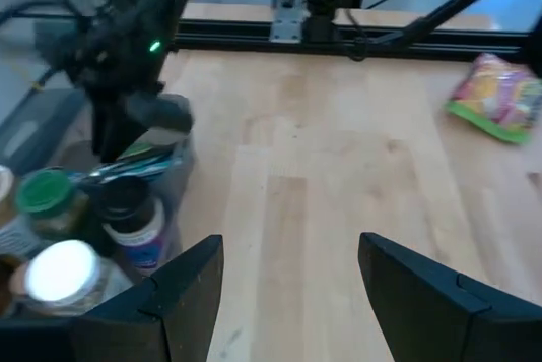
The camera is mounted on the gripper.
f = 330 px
Q: Depth of the spice jar at (74, 279) from the viewer?
Options: 36.3 centimetres | 22.3 centimetres | 96.3 centimetres | 59.1 centimetres
A: 22.3 centimetres
Q: Across, is the green-lidded jar at (51, 201) bigger than 15 centimetres?
Options: Yes | No
A: No
Q: Compute the depth of the green-lidded jar at (51, 201) in camera coordinates.
Options: 26.3 centimetres | 54.5 centimetres | 12.7 centimetres | 6.1 centimetres
A: 26.3 centimetres
